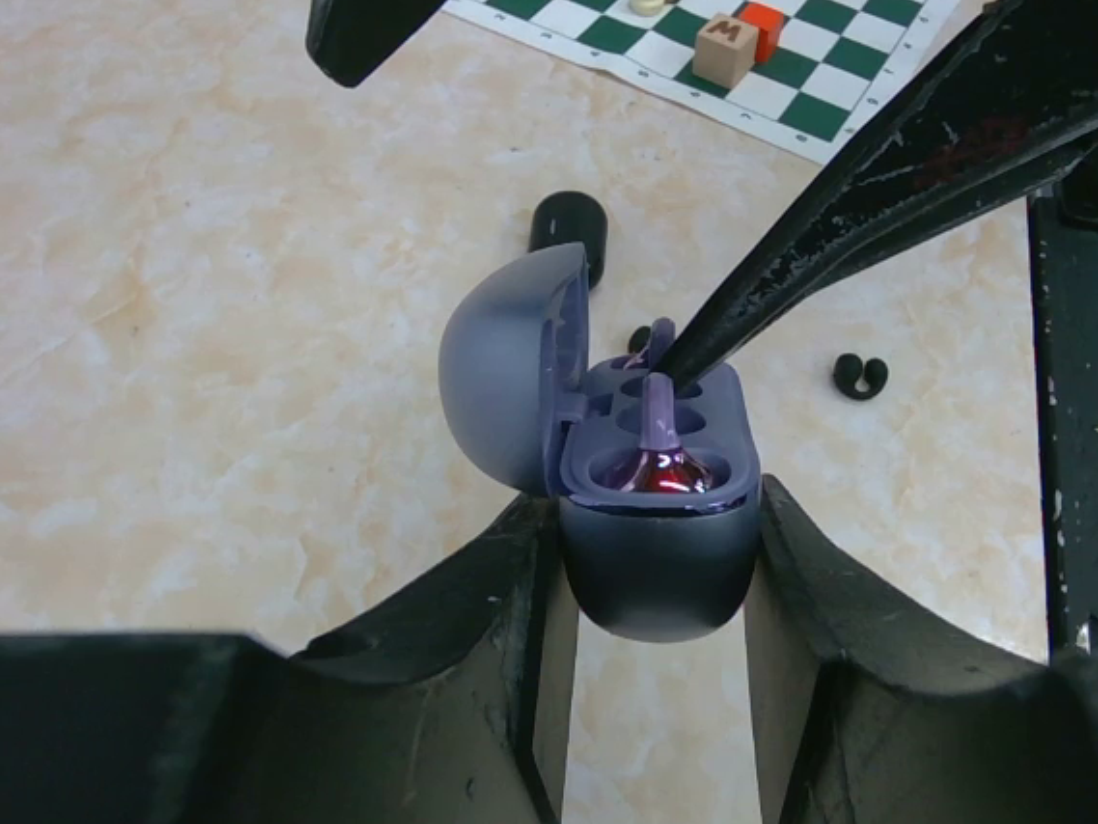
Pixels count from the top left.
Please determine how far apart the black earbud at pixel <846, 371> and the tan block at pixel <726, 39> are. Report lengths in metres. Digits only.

0.240

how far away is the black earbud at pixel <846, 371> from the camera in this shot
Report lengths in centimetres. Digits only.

40.6

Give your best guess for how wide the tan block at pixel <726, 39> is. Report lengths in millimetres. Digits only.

39

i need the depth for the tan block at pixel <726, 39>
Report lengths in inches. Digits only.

20.3

